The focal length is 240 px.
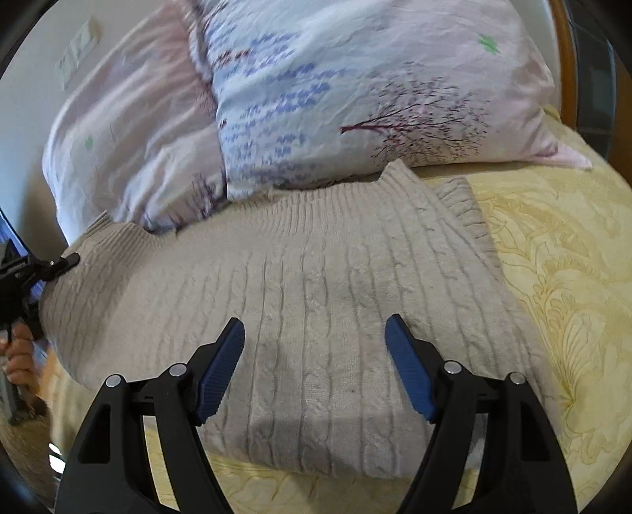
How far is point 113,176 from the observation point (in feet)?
0.83

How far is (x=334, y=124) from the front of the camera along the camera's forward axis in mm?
189

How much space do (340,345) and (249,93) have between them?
0.23 meters

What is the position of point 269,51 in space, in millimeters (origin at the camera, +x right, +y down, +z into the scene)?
(-44, -198, 169)

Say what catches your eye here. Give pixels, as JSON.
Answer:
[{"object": "yellow patterned bedspread", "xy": [565, 277]}]

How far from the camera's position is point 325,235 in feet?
0.57

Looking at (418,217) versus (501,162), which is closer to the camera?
(418,217)

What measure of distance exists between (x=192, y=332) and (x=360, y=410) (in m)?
0.11

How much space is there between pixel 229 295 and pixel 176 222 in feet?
0.69

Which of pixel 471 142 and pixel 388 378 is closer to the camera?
pixel 388 378

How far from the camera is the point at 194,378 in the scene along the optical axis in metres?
0.07

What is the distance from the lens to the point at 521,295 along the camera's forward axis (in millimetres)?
111

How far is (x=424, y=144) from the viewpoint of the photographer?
0.604 ft

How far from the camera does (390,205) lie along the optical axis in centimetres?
17.2

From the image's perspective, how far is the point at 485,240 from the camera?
123 millimetres

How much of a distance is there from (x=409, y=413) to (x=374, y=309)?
5.6 centimetres

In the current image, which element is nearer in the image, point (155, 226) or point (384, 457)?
point (384, 457)

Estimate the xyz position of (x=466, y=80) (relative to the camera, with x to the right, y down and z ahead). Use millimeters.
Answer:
(129, -150, 135)
